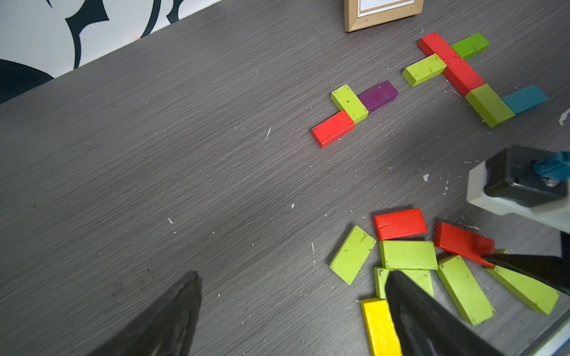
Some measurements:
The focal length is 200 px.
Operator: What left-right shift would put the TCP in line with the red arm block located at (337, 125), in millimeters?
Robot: right by 71 mm
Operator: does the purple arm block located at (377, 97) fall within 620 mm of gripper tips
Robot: yes
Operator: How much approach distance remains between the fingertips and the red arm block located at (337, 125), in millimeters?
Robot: roughly 235 mm
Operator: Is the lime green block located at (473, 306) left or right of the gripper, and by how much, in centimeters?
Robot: right by 20.0 cm
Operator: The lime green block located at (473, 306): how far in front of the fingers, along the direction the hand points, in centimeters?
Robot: roughly 6.8 cm
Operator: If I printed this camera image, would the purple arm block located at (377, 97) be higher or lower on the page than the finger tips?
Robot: higher
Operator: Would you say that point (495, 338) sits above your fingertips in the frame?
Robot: no
